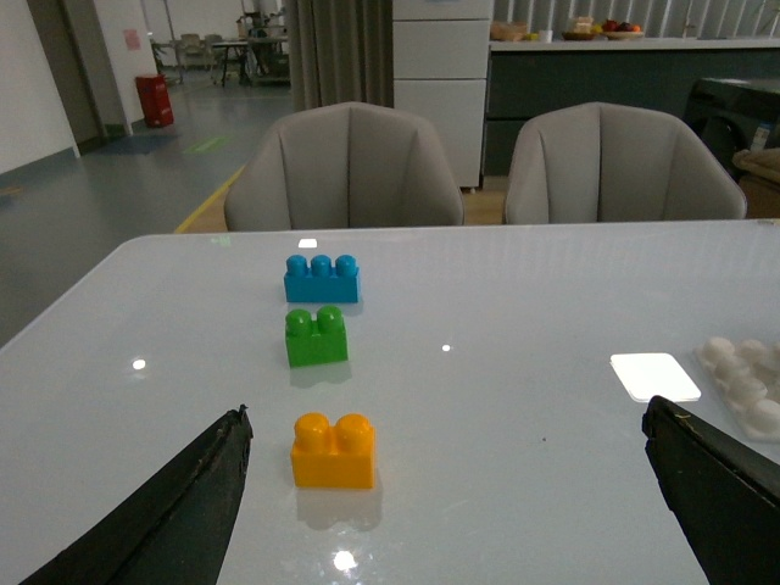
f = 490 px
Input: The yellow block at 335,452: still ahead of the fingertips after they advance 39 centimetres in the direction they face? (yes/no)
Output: no
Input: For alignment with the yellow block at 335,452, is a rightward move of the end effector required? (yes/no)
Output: no
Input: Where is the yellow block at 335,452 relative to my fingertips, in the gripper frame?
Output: left: 5.0 centimetres, then down: 21.5 centimetres, then forward: 18.4 centimetres
